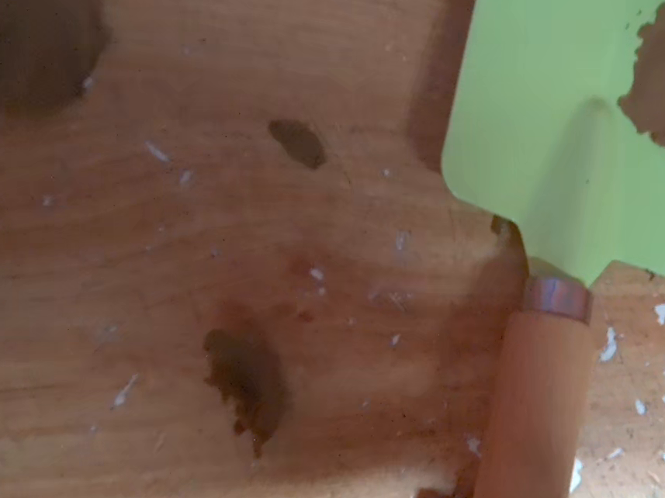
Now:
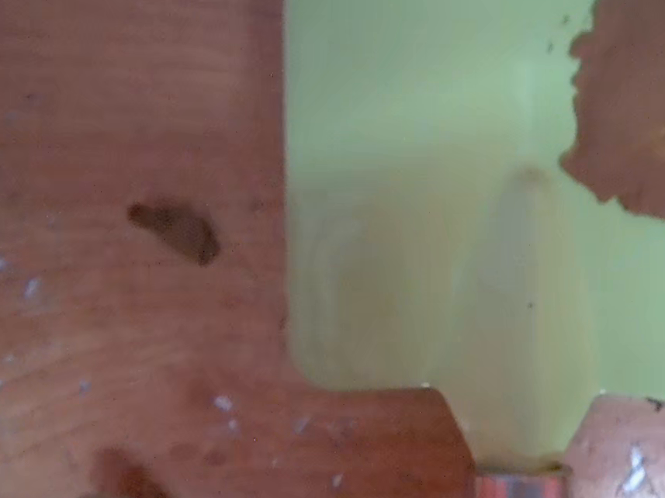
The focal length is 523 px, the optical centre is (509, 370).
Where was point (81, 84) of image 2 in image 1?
[240, 34]
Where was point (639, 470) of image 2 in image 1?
[613, 344]
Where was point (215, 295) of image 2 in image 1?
[318, 192]
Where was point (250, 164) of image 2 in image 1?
[352, 100]
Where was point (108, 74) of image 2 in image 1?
[259, 30]
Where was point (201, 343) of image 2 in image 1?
[305, 227]
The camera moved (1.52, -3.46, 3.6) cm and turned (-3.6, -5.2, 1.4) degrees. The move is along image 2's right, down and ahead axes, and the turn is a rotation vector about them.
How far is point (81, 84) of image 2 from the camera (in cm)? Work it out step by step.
In image 1: (240, 34)
Lens distortion: small, but non-square pixels can throw off triangulation
Depth ~ 8.1 cm
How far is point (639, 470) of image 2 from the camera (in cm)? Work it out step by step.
In image 1: (613, 344)
Lens distortion: small
Without the rotation = (613, 344) rotated by (3.6, 5.2, -1.4) degrees = (663, 307)
Disparity in y = 307 - 470 = -163 px
Pixels from centre = 307 - 370 = -63 px
Depth = (focal length * move down - pixels from centre * move ahead) / disparity = (523 * (-3.46) - (-63) * 3.6) / (-163) = (-1809.58 - (-226.8)) / (-163) = -1582.78 / (-163) = 9.7 cm
